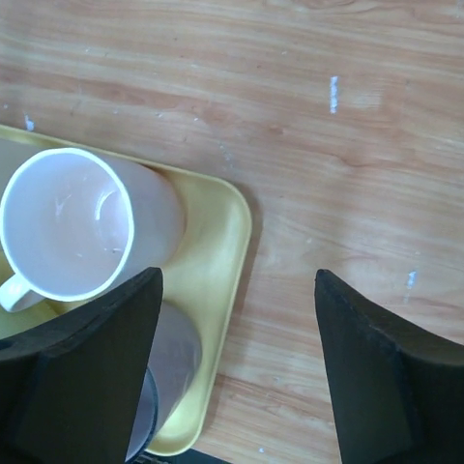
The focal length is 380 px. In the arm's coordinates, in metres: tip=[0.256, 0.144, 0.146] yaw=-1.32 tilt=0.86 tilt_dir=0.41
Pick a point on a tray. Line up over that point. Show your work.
Tray: at (203, 273)
Going straight down, the gripper lands at: (277, 252)
Gap right in the image ≈ -0.057 m
Gap up in the image ≈ -0.016 m
Image right, in the arm's axes = (cos(yaw), sin(yaw)) = (cos(-1.32), sin(-1.32)) = (0.248, -0.969)
Image up, in the arm's axes = (-sin(yaw), cos(yaw)) = (0.969, 0.248)
Move = gap right * image right + gap up * image up = -0.057 * (0.248, -0.969) + (-0.016) * (0.969, 0.248) = (-0.030, 0.051) m
Target = tip + move = (0.256, 0.144) + (-0.030, 0.051) = (0.226, 0.195) m
Length of the move = sqrt((-0.030)^2 + 0.051^2) = 0.059 m
Lined up before moving (within 0.02 m)? 0.059 >= 0.02, so no
